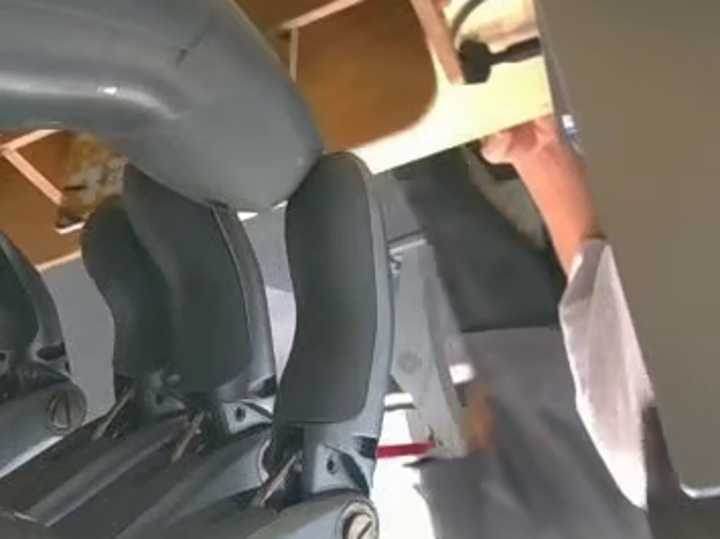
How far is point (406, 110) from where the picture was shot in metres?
0.199

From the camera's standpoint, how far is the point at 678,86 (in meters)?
0.330

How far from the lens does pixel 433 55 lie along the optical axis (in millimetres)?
201

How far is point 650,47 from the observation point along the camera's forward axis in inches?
13.44

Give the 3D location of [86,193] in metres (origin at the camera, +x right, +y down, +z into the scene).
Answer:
(-0.056, -0.015, 0.177)

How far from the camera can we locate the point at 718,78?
326mm

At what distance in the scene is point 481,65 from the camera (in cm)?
46.2

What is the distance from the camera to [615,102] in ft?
1.104

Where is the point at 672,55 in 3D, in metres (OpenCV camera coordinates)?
(0.114, -0.078, 0.336)

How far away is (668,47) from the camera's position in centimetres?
33.9

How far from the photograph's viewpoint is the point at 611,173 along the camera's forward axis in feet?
1.063
